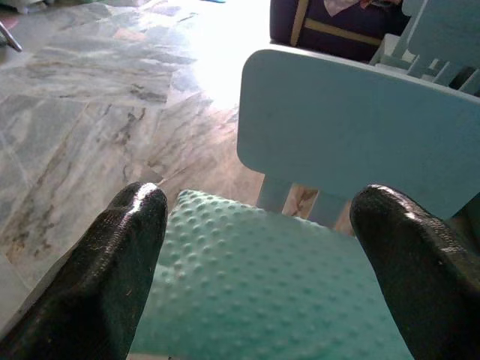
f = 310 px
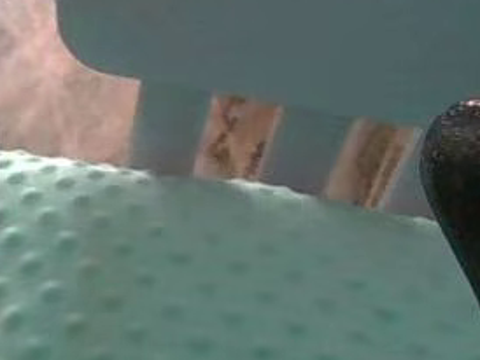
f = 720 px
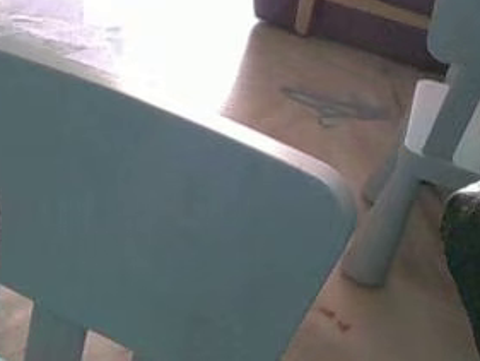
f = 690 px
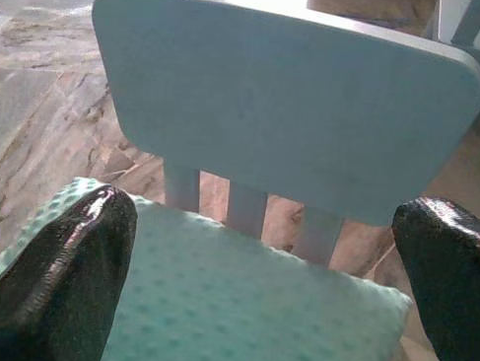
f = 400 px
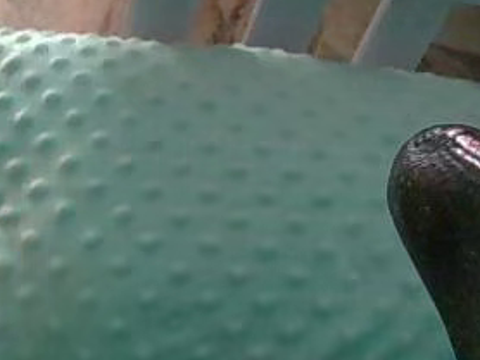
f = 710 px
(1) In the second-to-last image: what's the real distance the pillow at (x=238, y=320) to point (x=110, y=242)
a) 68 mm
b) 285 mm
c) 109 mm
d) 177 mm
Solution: b) 285 mm
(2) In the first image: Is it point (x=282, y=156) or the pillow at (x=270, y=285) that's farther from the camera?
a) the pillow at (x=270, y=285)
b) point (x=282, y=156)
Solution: b) point (x=282, y=156)
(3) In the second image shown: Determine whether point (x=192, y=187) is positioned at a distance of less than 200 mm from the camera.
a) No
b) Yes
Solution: a) No
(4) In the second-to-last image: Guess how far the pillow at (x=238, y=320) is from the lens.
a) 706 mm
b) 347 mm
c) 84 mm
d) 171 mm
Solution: b) 347 mm
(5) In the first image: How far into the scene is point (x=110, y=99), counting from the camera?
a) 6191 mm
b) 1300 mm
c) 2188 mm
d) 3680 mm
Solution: b) 1300 mm
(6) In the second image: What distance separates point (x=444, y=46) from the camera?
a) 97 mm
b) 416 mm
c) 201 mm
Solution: b) 416 mm
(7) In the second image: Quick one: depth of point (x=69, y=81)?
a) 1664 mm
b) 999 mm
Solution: b) 999 mm
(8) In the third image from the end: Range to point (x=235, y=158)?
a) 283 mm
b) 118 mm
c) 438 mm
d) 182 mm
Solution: c) 438 mm
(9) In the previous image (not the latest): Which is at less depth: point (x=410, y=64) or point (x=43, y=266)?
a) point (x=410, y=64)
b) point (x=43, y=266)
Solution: b) point (x=43, y=266)
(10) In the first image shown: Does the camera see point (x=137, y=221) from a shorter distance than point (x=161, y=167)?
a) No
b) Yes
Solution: b) Yes
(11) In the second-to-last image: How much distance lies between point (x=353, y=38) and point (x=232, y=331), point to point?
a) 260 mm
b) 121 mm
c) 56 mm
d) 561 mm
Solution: a) 260 mm
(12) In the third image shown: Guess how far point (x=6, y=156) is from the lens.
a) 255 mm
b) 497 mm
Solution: b) 497 mm
